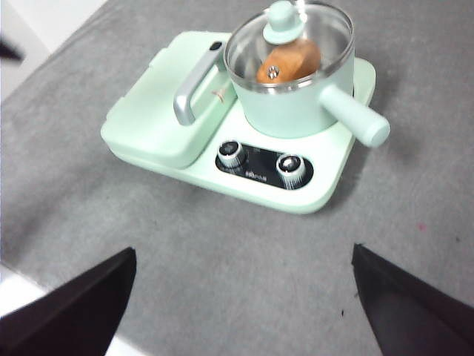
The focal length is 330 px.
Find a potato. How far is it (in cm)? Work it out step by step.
Pixel: (291, 61)
Edges: (255, 75), (319, 51)
Size in pixels = sqrt((319 - 255)^2 + (75 - 51)^2) = 68 px
Actual size: about 8.2 cm
Distance = focal length * actual size / size in pixels = 330 * 8.2 / 68 = 39.8 cm
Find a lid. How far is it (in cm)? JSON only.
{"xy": [289, 40], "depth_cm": 38.0}
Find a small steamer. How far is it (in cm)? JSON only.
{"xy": [297, 103], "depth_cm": 38.0}
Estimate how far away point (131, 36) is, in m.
0.822
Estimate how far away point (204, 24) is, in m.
0.766
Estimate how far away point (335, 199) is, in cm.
43.1
